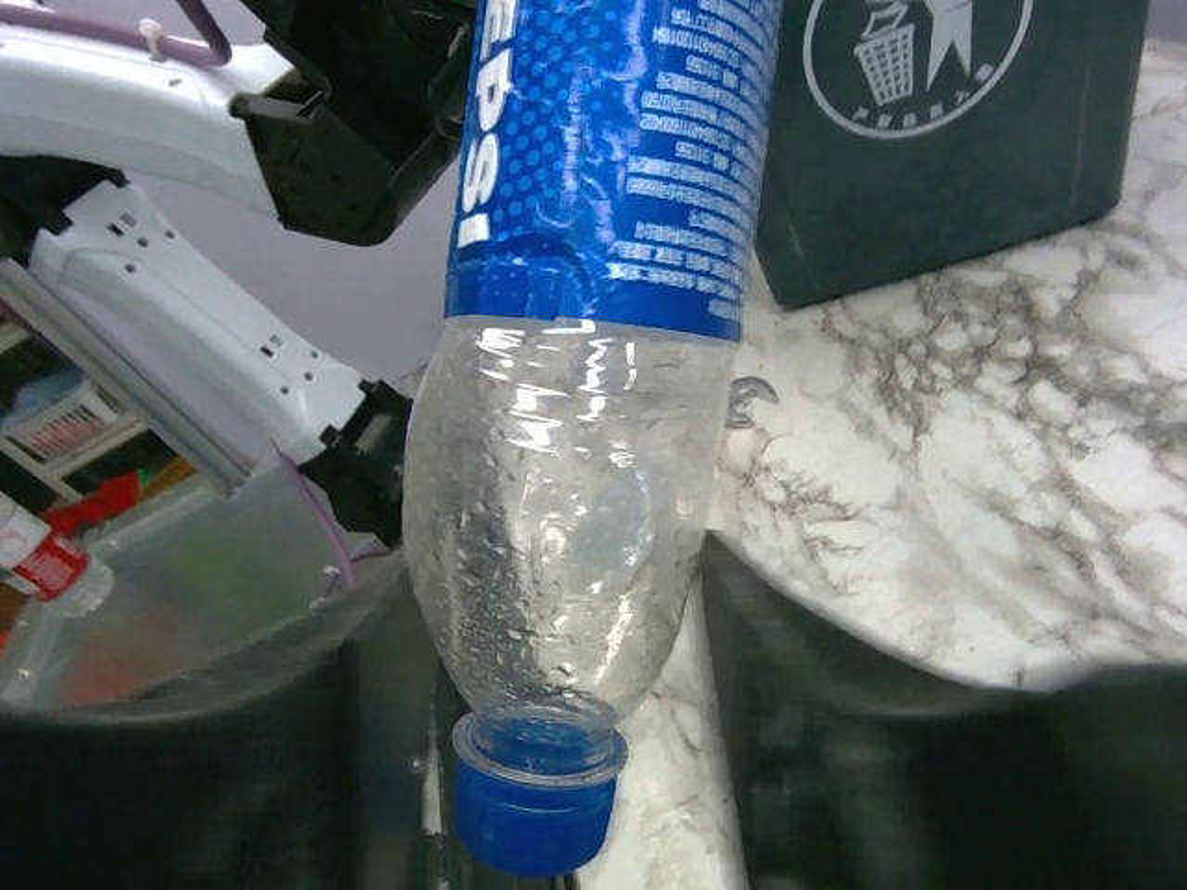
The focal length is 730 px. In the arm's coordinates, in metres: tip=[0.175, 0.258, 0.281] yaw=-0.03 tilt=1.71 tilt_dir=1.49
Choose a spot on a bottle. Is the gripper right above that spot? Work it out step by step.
Bottle: pixel (570, 406)
Spot straight below the gripper: (570, 545)
Error right in the image: about 0.019 m
Error up in the image: about -0.013 m, ignoring height (the point only appears above the landing spot because of the viewpoint)
Image right, in the arm's axes = (cos(yaw), sin(yaw)) = (cos(-0.03), sin(-0.03)) = (1.000, -0.030)
Image up, in the arm's axes = (-sin(yaw), cos(yaw)) = (0.030, 1.000)
Move = error right * image right + error up * image up = 0.019 * (1.000, -0.030) + (-0.013) * (0.030, 1.000) = (0.019, -0.014) m
Target = tip + move = (0.175, 0.258) + (0.019, -0.014) = (0.194, 0.244) m
Distance to move = sqrt(0.019^2 + (-0.014)^2) = 0.024 m
Lined up (within 0.02 m)? 0.024 >= 0.02, so no
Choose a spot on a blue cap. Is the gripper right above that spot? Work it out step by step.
Blue cap: pixel (529, 824)
Spot straight below the gripper: (570, 545)
Error right in the image: about -0.007 m
Error up in the image: about -0.052 m
Image right, in the arm's axes = (cos(yaw), sin(yaw)) = (cos(-0.03), sin(-0.03)) = (1.000, -0.030)
Image up, in the arm's axes = (-sin(yaw), cos(yaw)) = (0.030, 1.000)
Move = error right * image right + error up * image up = -0.007 * (1.000, -0.030) + (-0.052) * (0.030, 1.000) = (-0.009, -0.052) m
Target = tip + move = (0.175, 0.258) + (-0.009, -0.052) = (0.166, 0.206) m
Distance to move = sqrt((-0.009)^2 + (-0.052)^2) = 0.053 m
Lined up (within 0.02 m)? 0.053 >= 0.02, so no
